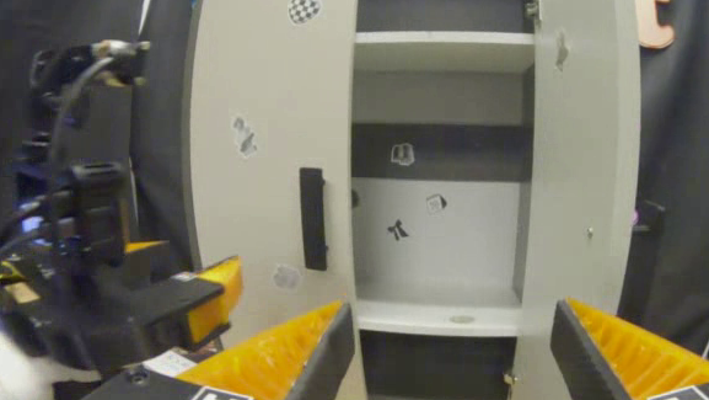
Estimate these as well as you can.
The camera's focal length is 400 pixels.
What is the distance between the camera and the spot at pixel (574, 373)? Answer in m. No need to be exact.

about 0.11 meters

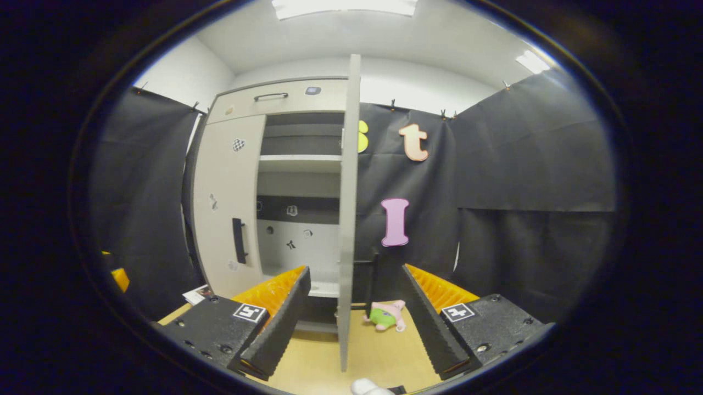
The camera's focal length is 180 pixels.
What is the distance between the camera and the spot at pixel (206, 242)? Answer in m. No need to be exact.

about 0.40 meters

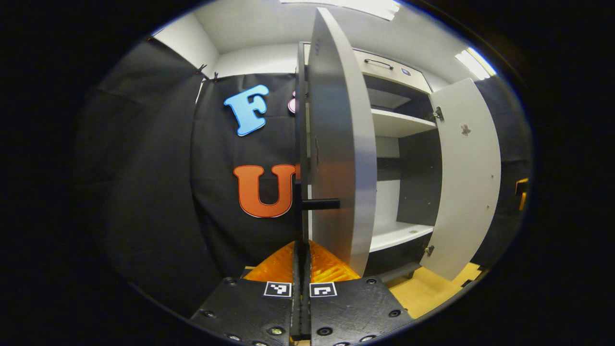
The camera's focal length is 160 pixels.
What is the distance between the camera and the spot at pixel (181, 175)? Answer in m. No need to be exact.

about 0.56 meters

